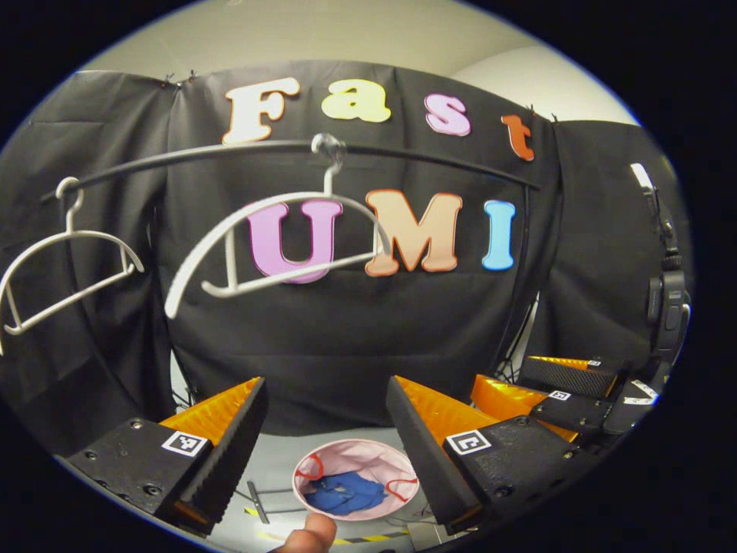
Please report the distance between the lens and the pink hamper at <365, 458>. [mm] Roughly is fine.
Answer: 497 mm.
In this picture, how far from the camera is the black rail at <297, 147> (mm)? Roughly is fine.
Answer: 229 mm.
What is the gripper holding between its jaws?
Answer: Nothing
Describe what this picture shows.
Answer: A fisheye view past black and orange gripper jaws shows white hangers on a dark rail, colourful letters on a black curtain, and a pink basket with blue fabric inside on the floor.
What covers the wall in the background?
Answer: Black fabric
